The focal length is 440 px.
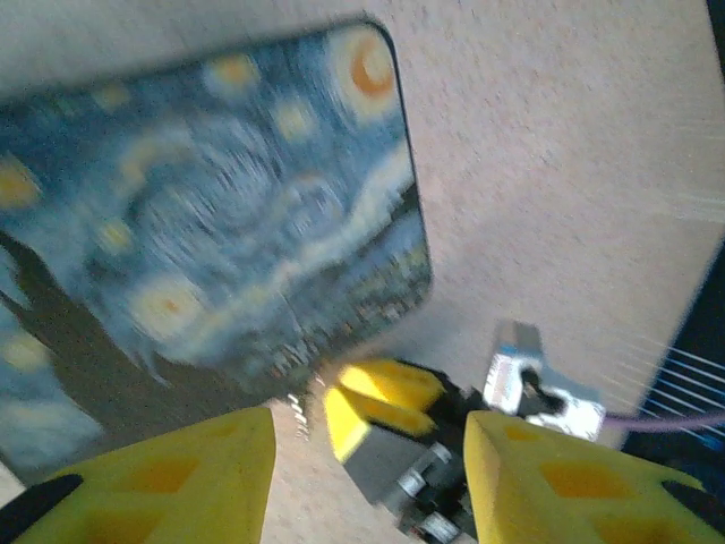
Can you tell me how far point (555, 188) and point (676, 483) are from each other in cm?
36.2

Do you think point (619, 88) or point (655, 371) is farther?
point (655, 371)

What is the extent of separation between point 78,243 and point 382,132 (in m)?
0.11

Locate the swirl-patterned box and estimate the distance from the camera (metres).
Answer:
(205, 228), 0.145 metres

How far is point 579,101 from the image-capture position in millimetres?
371

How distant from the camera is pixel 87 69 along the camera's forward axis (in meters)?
0.17

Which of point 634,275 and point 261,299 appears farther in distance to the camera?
point 634,275

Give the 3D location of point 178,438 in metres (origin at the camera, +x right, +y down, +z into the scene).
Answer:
(-0.032, 0.029, 0.075)

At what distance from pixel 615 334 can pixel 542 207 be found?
27.0cm

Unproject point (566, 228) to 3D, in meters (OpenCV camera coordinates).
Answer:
(0.193, -0.041, 0.415)

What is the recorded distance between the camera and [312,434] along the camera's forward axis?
30.0cm

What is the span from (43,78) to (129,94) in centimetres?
7.6

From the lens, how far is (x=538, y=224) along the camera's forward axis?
1.268 feet

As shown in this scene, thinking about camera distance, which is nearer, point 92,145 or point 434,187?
point 92,145

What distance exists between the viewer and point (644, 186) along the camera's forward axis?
0.48 metres

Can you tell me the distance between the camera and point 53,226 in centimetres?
12.2

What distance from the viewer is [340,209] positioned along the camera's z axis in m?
0.17

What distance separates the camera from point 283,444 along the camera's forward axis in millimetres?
289
